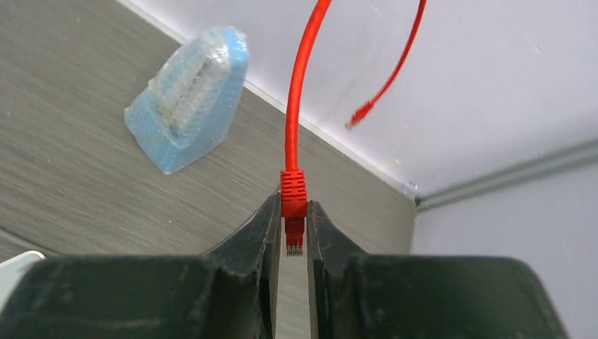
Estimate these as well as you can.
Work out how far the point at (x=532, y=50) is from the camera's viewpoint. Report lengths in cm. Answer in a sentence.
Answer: The point at (x=532, y=50) sits 37.2 cm from the camera.
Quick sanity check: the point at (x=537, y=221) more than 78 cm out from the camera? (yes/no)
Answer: no
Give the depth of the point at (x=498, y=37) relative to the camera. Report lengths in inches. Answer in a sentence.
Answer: Looking through the camera, the point at (x=498, y=37) is about 14.6 in away.
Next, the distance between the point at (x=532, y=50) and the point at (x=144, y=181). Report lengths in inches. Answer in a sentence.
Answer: The segment joining the point at (x=532, y=50) and the point at (x=144, y=181) has a length of 20.4 in.
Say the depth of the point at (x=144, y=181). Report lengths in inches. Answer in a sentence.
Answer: The z-distance from the camera to the point at (x=144, y=181) is 15.7 in.
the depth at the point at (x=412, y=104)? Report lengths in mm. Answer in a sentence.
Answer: The estimated depth of the point at (x=412, y=104) from the camera is 487 mm.
